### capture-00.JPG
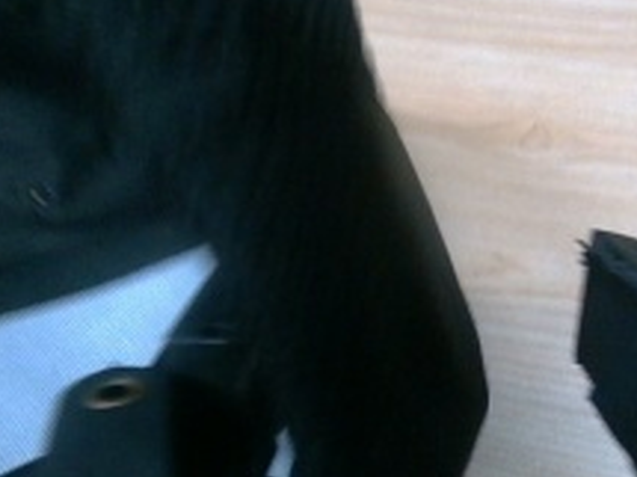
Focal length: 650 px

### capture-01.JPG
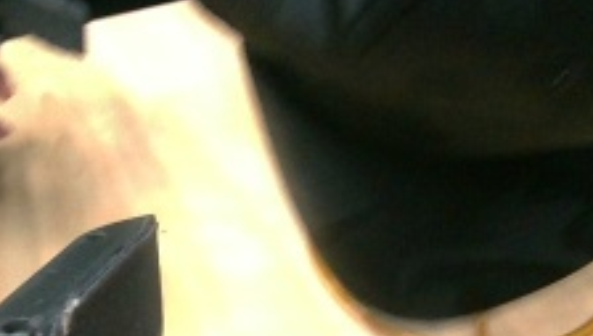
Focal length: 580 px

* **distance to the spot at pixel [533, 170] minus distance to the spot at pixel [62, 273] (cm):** 14
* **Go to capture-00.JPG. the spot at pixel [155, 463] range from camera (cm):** 6
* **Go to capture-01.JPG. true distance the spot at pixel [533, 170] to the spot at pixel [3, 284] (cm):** 24
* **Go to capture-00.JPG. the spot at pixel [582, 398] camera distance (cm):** 18
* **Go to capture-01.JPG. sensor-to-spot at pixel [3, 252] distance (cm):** 29
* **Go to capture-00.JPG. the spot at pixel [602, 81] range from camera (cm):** 26
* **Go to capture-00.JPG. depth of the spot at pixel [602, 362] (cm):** 9
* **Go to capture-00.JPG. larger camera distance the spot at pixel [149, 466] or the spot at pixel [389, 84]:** spot at pixel [389, 84]
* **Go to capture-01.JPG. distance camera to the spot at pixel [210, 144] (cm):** 36
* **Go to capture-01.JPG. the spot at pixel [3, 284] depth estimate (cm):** 28
